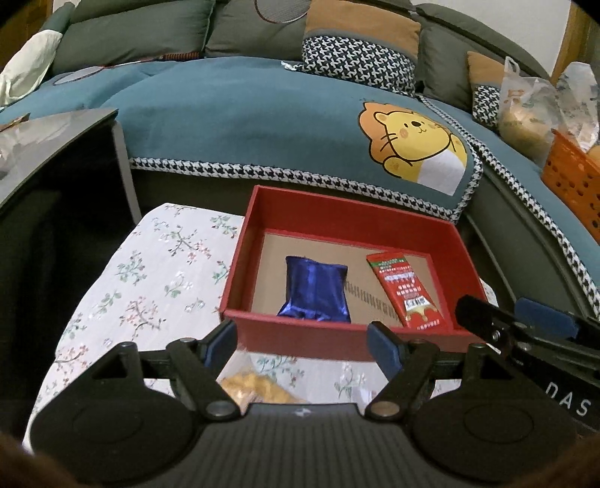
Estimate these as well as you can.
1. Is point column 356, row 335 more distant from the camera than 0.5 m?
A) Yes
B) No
B
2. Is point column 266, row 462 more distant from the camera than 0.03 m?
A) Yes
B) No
A
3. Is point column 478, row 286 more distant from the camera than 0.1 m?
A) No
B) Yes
B
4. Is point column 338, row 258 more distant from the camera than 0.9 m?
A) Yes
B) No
B
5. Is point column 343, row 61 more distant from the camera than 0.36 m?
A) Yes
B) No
A
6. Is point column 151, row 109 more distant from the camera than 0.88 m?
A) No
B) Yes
A
